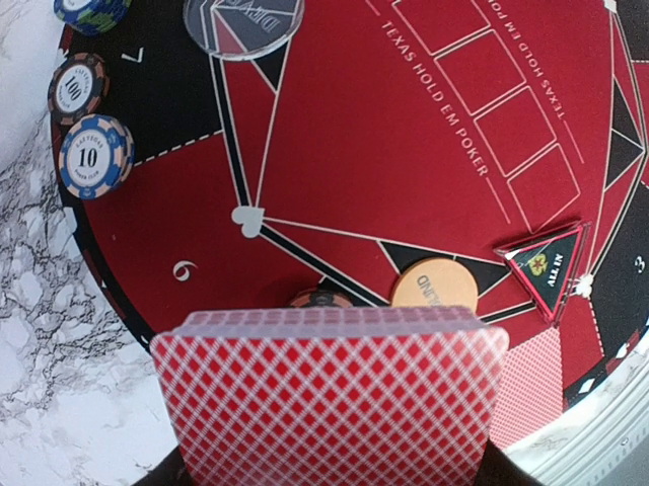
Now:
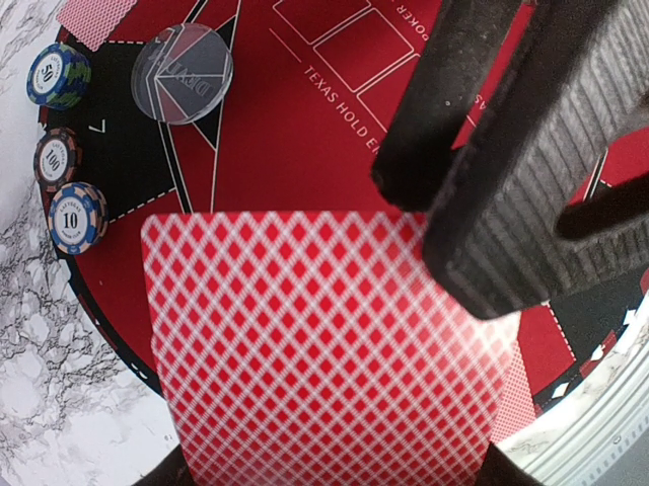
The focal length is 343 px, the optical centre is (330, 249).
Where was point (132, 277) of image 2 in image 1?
[154, 234]
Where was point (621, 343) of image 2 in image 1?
[641, 344]
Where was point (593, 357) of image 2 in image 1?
[618, 355]
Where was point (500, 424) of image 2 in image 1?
[530, 418]
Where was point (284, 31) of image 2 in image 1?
out of view
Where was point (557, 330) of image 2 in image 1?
[592, 324]
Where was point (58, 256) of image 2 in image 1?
[63, 203]
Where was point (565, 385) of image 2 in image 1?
[591, 381]
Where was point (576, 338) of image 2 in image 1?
[607, 334]
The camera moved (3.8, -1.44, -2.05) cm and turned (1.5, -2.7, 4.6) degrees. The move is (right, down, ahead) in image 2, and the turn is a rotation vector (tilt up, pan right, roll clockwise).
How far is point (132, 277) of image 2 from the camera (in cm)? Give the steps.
Match in image 1: (154, 234)
Lens distortion: too large to triangulate
Estimated depth ~ 18.4 cm
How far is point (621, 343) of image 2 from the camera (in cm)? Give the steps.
Match in image 1: (641, 344)
Lens distortion: too large to triangulate
Estimated depth ~ 20.3 cm
